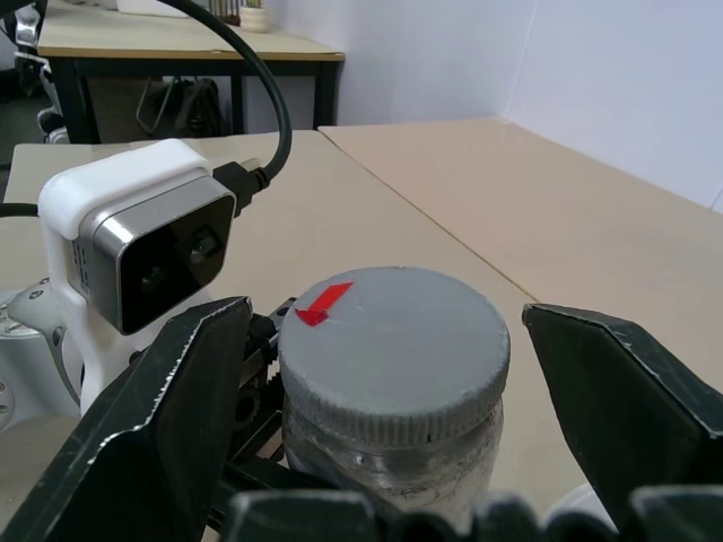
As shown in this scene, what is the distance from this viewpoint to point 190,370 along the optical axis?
0.221ft

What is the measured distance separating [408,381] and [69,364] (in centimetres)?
14.4

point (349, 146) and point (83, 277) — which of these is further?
point (349, 146)

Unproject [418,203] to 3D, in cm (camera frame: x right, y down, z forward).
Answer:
(7.1, -7.6, 50.9)

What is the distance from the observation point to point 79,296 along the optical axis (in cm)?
12.2

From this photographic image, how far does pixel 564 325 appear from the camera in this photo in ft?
0.277

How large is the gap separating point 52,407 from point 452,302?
17.8cm

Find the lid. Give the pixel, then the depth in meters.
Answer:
(393, 337), 0.085 meters

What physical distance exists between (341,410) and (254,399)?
7.8 cm

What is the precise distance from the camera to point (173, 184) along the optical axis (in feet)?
0.390

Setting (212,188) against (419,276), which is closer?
(419,276)

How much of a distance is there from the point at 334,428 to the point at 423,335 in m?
0.024

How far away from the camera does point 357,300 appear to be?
9.1 cm

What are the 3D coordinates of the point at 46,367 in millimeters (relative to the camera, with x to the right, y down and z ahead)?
(-120, 38, 171)

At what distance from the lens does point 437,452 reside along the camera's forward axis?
7.7 cm

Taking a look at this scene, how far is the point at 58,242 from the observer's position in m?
0.110

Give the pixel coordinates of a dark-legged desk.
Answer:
[170,50]

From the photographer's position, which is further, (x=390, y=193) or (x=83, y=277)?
(x=390, y=193)

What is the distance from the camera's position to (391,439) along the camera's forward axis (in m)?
0.074
